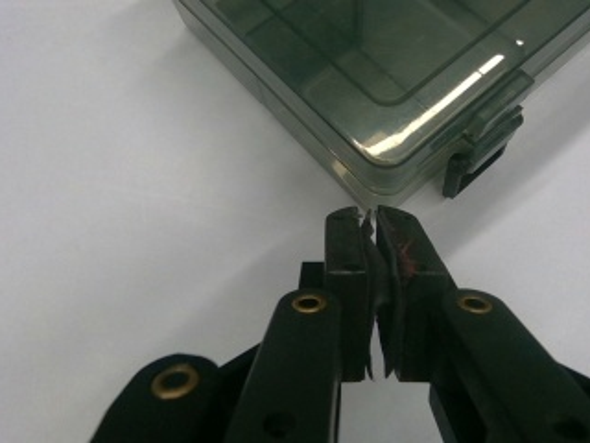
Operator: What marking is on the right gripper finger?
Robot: It has a reddish, scratch-like mark near the tip.
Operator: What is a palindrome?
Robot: It is a word or phrase that reads the same backwards as forwards.
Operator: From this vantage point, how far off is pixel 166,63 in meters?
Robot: 0.178 m
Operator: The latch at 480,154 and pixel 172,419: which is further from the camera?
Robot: the latch at 480,154
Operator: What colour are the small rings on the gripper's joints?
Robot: Brassy gold
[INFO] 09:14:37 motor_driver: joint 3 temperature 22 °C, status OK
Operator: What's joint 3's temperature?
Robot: 22 °C
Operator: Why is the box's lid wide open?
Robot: It isn't; the lid is closed.
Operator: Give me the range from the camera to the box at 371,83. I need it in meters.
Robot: 0.106 m
